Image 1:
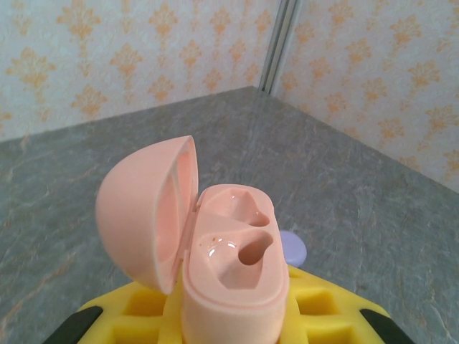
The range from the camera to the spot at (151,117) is 21 inches.
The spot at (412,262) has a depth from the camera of 14 inches.
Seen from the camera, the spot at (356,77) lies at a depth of 25 inches.
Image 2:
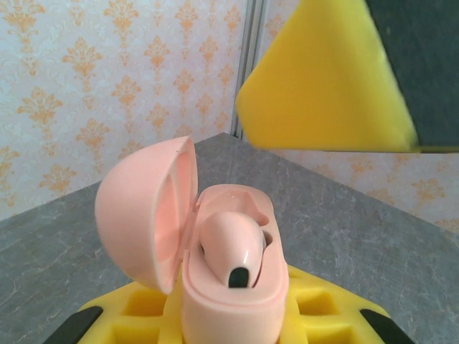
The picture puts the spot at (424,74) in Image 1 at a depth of 22 inches.
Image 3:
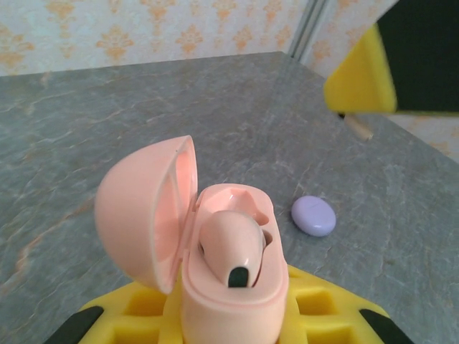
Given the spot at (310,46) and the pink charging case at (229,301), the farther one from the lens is the spot at (310,46).
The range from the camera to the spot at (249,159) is 15 inches.
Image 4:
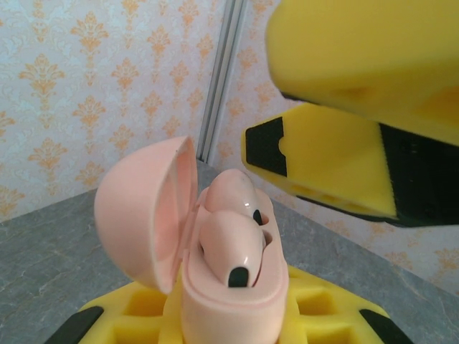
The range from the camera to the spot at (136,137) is 23 inches.
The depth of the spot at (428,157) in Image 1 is 23 inches.
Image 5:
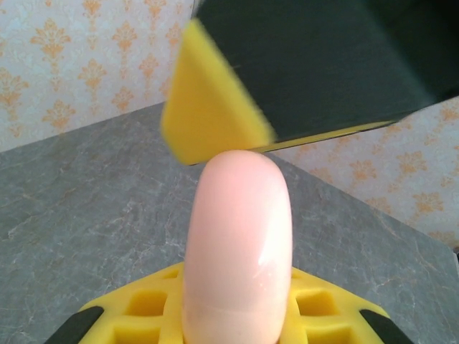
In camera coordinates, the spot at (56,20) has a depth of 16 inches.
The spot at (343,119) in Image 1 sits 27 inches from the camera.
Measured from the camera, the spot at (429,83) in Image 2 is 2 inches away.
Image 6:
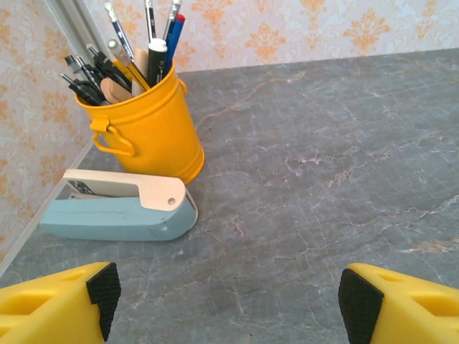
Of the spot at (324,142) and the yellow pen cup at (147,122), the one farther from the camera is the spot at (324,142).
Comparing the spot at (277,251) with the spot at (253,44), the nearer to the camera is the spot at (277,251).
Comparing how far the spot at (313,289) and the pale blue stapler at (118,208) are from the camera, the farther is the pale blue stapler at (118,208).
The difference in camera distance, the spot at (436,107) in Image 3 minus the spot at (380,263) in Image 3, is -8 inches.
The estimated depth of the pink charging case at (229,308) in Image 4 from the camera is 2 inches.
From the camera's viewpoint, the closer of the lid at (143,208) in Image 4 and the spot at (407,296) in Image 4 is the lid at (143,208) in Image 4.
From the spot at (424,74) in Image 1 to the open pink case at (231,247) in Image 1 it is 26 inches.
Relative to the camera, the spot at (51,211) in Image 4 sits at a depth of 19 inches.
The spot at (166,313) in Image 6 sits 9 inches from the camera.
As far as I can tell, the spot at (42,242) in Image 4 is 16 inches from the camera.
